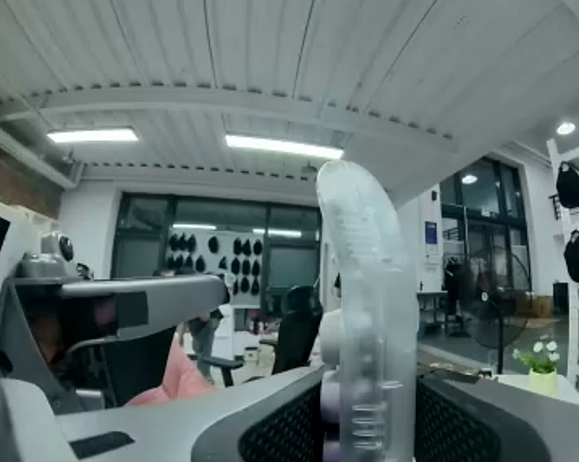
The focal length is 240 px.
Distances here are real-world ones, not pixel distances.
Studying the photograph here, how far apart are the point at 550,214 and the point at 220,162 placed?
8.468 meters

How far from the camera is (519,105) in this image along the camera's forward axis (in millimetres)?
1452

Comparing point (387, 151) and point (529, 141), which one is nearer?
point (387, 151)

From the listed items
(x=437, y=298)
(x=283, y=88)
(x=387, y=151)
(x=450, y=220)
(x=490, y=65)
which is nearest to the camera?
(x=490, y=65)

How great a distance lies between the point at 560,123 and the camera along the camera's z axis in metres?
3.213

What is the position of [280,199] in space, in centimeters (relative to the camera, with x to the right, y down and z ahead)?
(-16.0, -53.5, 428.1)

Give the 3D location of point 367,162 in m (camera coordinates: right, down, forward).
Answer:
(1.063, -0.995, 3.285)

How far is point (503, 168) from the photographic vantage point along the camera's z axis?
5.097 m

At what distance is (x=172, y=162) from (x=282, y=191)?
5.830 ft

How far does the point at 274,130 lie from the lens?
2865mm

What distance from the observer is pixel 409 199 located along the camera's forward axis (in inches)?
143.87

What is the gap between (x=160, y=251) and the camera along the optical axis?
4100 mm

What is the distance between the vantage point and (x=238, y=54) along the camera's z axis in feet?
6.038

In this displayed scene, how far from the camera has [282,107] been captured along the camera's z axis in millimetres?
2254

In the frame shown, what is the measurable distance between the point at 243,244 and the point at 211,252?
538mm

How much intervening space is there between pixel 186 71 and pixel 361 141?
198.1cm

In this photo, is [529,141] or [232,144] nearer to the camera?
[232,144]
